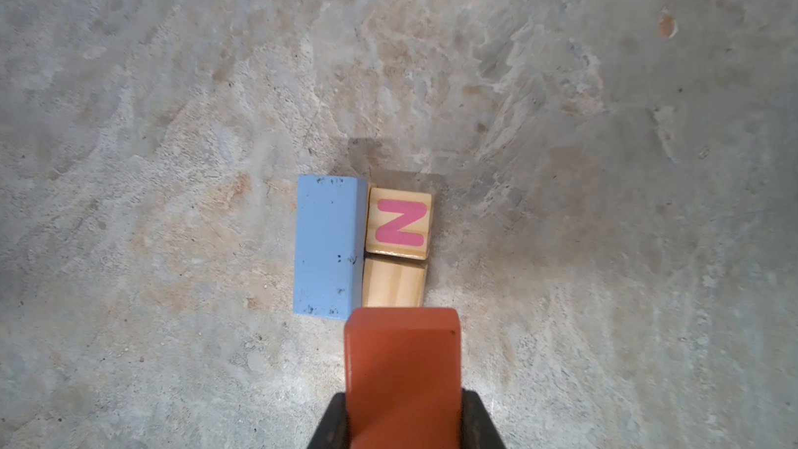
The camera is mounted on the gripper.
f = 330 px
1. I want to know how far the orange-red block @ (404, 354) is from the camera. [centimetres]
8.0 cm
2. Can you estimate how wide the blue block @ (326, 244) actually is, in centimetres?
3.1 cm
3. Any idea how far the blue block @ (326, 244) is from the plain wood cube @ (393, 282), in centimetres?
3.6 cm
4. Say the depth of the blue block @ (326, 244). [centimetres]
15.0 cm
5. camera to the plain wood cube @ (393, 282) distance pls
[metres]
0.161 m
